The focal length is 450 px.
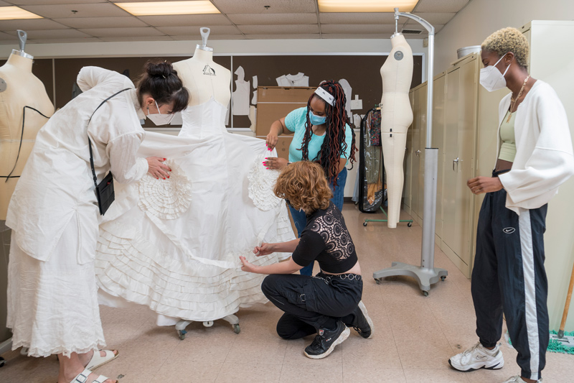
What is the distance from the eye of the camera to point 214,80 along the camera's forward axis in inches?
104

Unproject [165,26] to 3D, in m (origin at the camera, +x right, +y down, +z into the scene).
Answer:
(-1.58, -2.14, 5.81)

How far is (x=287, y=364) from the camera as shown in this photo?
213 centimetres

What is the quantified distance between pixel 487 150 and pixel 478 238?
1.22 meters

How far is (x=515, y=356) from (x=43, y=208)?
7.28ft

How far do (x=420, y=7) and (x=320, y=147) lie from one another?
3.20 metres

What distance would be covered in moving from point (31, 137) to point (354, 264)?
1808 millimetres

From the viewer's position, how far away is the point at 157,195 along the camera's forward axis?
2.38 m

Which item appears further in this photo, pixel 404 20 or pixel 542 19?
pixel 404 20

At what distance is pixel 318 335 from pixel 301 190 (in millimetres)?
741

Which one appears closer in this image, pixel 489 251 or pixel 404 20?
pixel 489 251

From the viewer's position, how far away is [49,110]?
2537 mm

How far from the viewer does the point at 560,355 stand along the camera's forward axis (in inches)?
86.0

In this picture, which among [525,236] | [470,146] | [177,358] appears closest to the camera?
[525,236]

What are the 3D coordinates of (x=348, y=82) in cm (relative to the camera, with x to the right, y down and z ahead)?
(89, -158, 647)

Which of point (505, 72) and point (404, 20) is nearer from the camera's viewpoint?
point (505, 72)

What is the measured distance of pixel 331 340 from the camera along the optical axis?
2.19 meters

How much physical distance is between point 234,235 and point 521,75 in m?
1.64

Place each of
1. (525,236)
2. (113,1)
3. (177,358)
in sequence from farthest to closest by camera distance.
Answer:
(113,1)
(177,358)
(525,236)

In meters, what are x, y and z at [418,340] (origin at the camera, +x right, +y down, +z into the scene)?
(0.69, 0.79, 2.36)

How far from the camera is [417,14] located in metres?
5.20

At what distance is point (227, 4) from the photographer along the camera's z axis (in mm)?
4867

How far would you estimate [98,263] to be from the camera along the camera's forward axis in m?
2.12
